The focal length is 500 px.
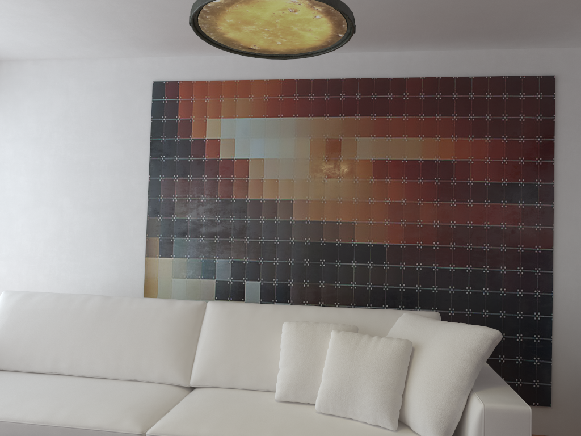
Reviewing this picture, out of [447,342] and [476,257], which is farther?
[476,257]

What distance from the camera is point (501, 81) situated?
3.33 m

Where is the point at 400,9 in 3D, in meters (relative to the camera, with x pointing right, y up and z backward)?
(0.61, 1.17, -2.82)

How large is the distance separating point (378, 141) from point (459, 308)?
4.05ft

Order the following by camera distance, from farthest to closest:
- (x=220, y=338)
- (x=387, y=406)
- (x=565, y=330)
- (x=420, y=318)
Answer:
(x=565, y=330)
(x=220, y=338)
(x=420, y=318)
(x=387, y=406)

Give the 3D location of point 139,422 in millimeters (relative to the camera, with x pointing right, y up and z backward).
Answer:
(-652, -885, -2176)

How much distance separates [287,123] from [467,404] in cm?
217

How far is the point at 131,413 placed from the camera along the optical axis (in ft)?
7.38

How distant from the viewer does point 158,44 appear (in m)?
3.46

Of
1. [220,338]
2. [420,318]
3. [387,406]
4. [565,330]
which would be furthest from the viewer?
[565,330]

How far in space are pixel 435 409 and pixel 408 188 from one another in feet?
5.53

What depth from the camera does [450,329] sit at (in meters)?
2.30

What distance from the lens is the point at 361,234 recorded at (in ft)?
11.2

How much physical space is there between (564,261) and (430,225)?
86 centimetres

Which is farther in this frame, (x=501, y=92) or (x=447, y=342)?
(x=501, y=92)

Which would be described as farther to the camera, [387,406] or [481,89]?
[481,89]

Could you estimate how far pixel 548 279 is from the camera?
3.24 m

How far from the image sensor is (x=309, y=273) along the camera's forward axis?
136 inches

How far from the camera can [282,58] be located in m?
2.05

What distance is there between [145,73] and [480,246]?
8.76 feet

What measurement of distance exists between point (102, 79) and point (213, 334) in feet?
7.20

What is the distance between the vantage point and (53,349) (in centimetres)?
278

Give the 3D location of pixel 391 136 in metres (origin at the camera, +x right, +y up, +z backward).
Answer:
(0.69, 0.55, -3.42)
